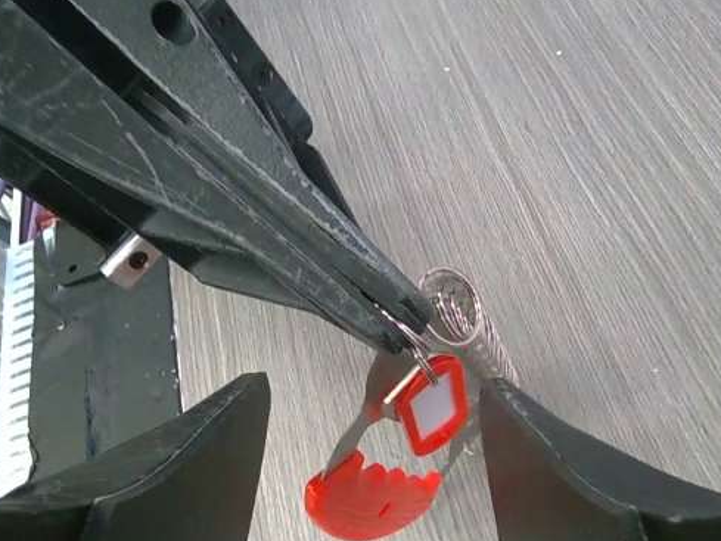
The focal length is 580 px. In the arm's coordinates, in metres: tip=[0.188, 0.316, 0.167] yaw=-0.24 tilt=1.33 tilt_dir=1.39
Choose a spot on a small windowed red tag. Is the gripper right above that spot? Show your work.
Small windowed red tag: pixel (431, 407)
Where the gripper would land: (370, 390)
Error right in the image ≈ 0.016 m
Error up in the image ≈ -0.004 m
Image right, in the arm's axes = (cos(yaw), sin(yaw)) = (cos(-0.24), sin(-0.24)) = (0.971, -0.238)
Image up, in the arm's axes = (-sin(yaw), cos(yaw)) = (0.238, 0.971)
Move = error right × image right + error up × image up = 0.016 × (0.971, -0.238) + (-0.004) × (0.238, 0.971) = (0.015, -0.008) m
New position = tip + move = (0.188, 0.316) + (0.015, -0.008) = (0.203, 0.308) m
Distance to move = √(0.015² + (-0.008)²) = 0.017 m
Lined up (within 0.02 m)? 0.017 < 0.02, so yes
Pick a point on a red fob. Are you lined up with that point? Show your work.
Red fob: pixel (372, 503)
Where the gripper would land: (370, 390)
Error right in the image ≈ -0.012 m
Error up in the image ≈ -0.021 m
Image right, in the arm's axes = (cos(yaw), sin(yaw)) = (cos(-0.24), sin(-0.24)) = (0.971, -0.238)
Image up, in the arm's axes = (-sin(yaw), cos(yaw)) = (0.238, 0.971)
Move = error right × image right + error up × image up = -0.012 × (0.971, -0.238) + (-0.021) × (0.238, 0.971) = (-0.017, -0.018) m
New position = tip + move = (0.188, 0.316) + (-0.017, -0.018) = (0.171, 0.298) m
Distance to move = √((-0.017)² + (-0.018)²) = 0.025 m
Lined up (within 0.02 m)? 0.025 ≥ 0.02, so no
